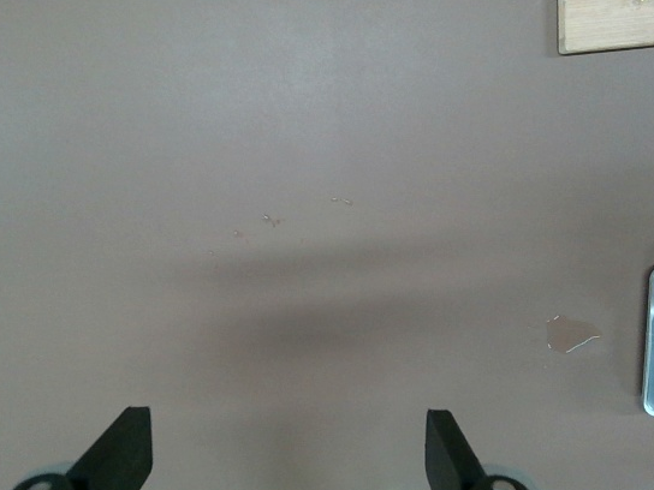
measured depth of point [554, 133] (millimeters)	542
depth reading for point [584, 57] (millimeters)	525
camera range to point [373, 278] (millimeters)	575
